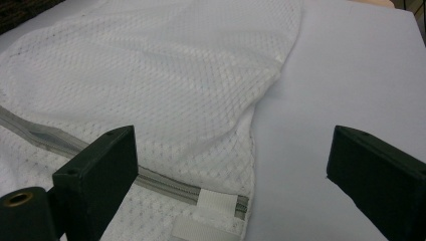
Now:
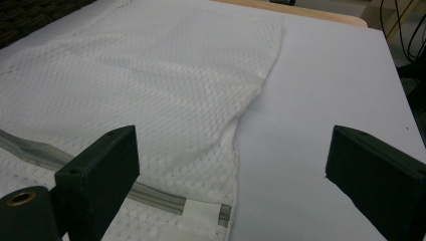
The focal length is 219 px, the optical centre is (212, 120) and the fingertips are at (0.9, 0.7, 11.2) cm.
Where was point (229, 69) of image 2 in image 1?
[245, 53]
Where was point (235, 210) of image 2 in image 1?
[252, 202]
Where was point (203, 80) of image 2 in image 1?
[218, 64]
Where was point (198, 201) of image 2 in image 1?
[213, 191]
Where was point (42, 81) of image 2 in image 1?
[51, 64]
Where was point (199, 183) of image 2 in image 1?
[214, 172]
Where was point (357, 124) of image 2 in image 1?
[379, 115]
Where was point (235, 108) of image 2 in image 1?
[252, 94]
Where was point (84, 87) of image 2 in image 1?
[93, 71]
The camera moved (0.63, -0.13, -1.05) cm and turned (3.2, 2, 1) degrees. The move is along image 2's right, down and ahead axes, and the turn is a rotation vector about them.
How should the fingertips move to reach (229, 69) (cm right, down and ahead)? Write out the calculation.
Same point in image 1: (245, 53)
Lens distortion: small
Corrected for the turn = (245, 53) rotated by (-3.2, -2, -1) degrees = (236, 66)
Parallax in x = 236 - 229 = 7 px, too small to triangulate
Depth ~ 24.1 cm
Right of the camera = (x - centre x) * depth / focal length = (229 - 212) * 24.1 / 219 = 1.9 cm
Down from the camera = (y - centre y) * depth / focal length = (69 - 120) * 24.1 / 219 = -5.6 cm
From the fingertips = (right, down, depth) - fingertips = (1.9, -5.6, 24.1) - (0.9, 0.7, 11.2) = (1.0, -6.3, 12.9) cm
Between the fingers? no
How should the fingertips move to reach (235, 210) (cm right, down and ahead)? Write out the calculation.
Same point in image 1: (252, 202)
Lens distortion: small
Corrected for the turn = (252, 202) rotated by (-3.2, -2, -1) degrees = (247, 215)
Parallax in x = 247 - 235 = 12 px
Pixels from centre = 247 - 212 = 35 px
Depth = (focal length * move right - pixels from centre * move ahead) / parallax = (219 * 0.63 - 35 * (-1.05)) / 12 = (137.97 - (-36.75)) / 12 = 174.72 / 12 = 14.6 cm
Right of the camera = (x - centre x) * depth / focal length = (235 - 212) * 14.6 / 219 = 1.5 cm
Down from the camera = (y - centre y) * depth / focal length = (210 - 120) * 14.6 / 219 = 6.0 cm
From the fingertips = (right, down, depth) - fingertips = (1.5, 6.0, 14.6) - (0.9, 0.7, 11.2) = (0.6, 5.3, 3.4) cm
Between the fingers? no
